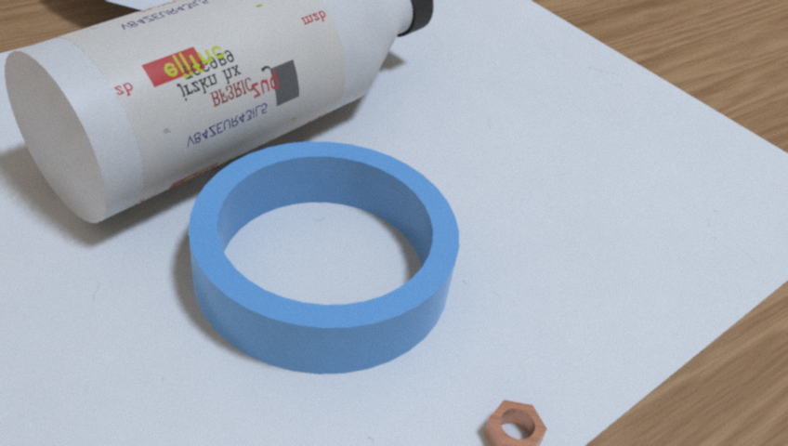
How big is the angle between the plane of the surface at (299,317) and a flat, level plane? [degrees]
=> 0 degrees
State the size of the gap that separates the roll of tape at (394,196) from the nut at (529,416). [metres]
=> 0.04 m
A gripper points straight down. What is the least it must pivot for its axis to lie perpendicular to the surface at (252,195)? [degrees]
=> 90 degrees
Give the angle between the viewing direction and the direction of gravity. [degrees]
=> 48 degrees
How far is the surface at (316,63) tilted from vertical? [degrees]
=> 22 degrees
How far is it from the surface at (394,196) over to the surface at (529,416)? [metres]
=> 0.10 m
